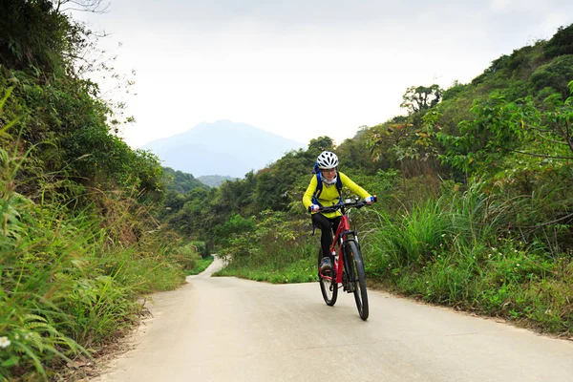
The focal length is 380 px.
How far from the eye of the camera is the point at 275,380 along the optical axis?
2.62 meters

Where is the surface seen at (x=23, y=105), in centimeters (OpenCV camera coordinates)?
(-453, -147, 655)

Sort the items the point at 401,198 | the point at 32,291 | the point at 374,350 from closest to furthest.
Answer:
the point at 32,291, the point at 374,350, the point at 401,198

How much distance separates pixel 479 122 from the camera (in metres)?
5.55

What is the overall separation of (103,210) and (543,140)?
880 centimetres

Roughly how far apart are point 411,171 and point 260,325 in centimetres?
799

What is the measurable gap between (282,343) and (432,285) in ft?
8.61

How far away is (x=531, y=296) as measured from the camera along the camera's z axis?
13.0ft

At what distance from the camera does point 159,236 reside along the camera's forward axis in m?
8.21

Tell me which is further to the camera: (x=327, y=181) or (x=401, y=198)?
(x=401, y=198)

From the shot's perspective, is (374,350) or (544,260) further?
(544,260)

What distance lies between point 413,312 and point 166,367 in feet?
9.34

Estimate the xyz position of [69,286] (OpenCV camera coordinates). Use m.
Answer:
(-1.68, 0.74, 2.95)

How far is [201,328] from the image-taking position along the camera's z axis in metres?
4.04

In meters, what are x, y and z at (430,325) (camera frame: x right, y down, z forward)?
(1.46, 1.37, 3.88)

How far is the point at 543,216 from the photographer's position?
5379 millimetres

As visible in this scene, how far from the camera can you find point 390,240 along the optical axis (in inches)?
253

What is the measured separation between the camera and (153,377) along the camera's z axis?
2.73m

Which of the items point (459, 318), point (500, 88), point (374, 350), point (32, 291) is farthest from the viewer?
point (500, 88)

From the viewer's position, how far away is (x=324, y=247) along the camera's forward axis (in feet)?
17.1

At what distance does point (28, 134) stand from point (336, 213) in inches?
232

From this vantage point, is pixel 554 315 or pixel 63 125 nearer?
pixel 554 315

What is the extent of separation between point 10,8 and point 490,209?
30.8 ft
